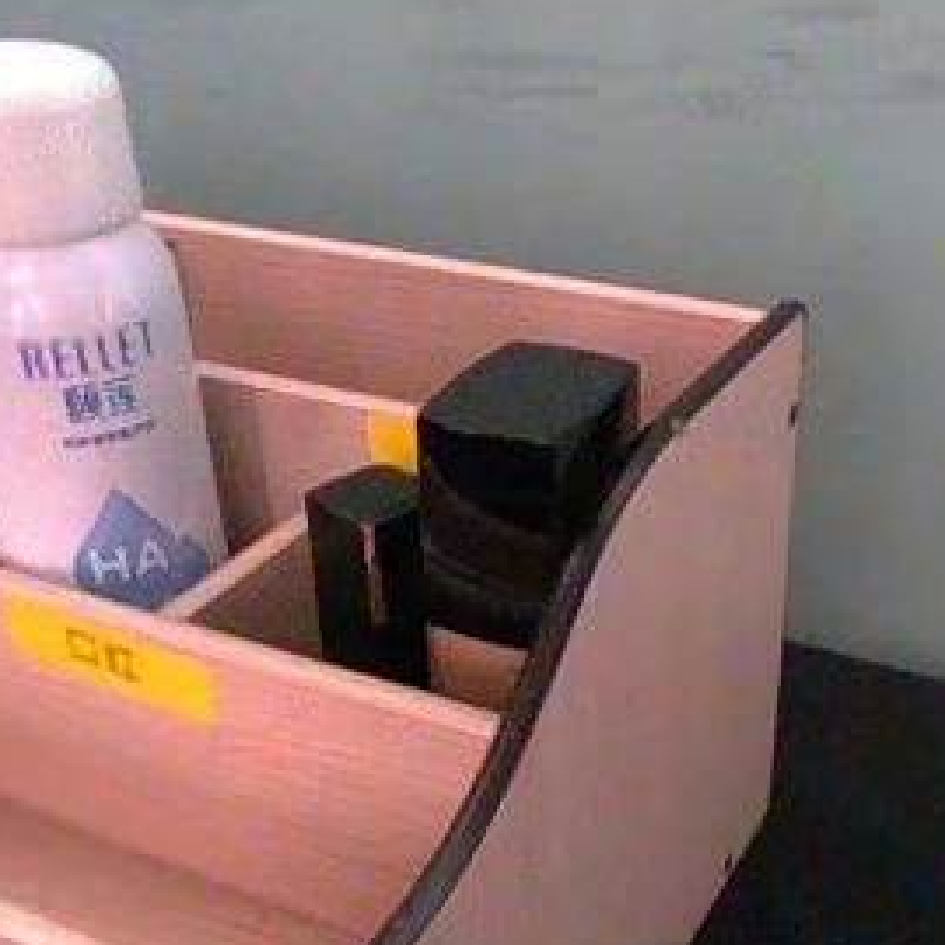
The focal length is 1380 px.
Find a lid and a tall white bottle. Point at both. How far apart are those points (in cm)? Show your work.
Lid: pixel (19, 131), depth ≈ 22.4 cm
Tall white bottle: pixel (61, 316), depth ≈ 23.8 cm
Gap in the image plane ≈ 2.7 cm
Depth gap = 23.8 - 22.4 = 1.4 cm
Distance = √(gap in the image plane² + depth gap²) = √(2.7² + 1.4²) = 3.0 cm
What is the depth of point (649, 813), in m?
0.27
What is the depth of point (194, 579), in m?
0.28
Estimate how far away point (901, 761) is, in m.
0.38
